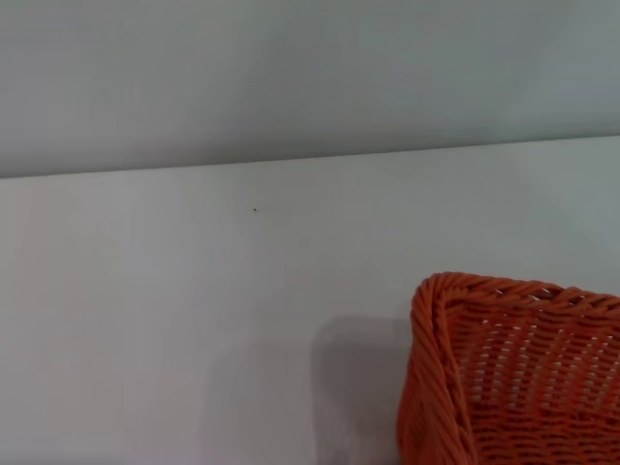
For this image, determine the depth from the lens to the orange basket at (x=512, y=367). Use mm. 336 mm
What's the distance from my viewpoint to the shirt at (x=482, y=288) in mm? No shirt in this image
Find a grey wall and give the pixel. (x=291, y=77)
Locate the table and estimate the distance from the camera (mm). (x=195, y=321), 355 mm
